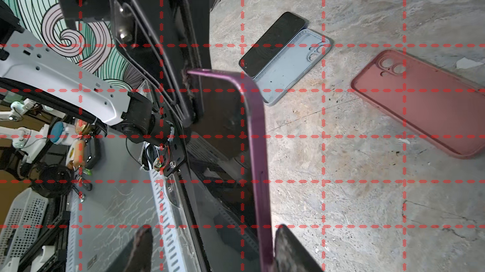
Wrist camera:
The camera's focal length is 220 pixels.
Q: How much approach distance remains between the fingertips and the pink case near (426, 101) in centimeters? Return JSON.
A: {"result_cm": 18.2}
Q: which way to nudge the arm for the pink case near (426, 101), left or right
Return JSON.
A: {"result": "right"}
